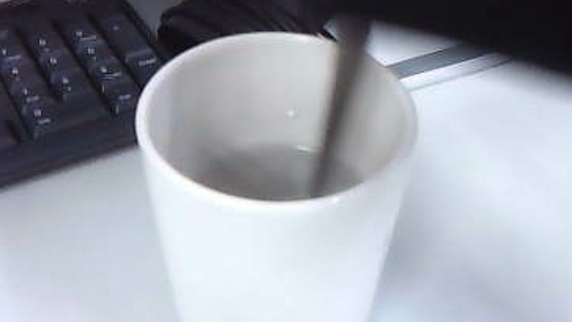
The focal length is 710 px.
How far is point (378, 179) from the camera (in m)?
0.191
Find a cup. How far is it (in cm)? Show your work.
Location: (274, 267)
Opposite edges: (161, 244), (400, 194)
Apparent size = sqrt((400 - 161)^2 + (244 - 194)^2) = 244 px
True size: about 7.3 cm
Depth = focal length * true size / apparent size = 710 * 7.3 / 244 = 21.2 cm
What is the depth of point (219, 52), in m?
0.232
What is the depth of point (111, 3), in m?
0.411
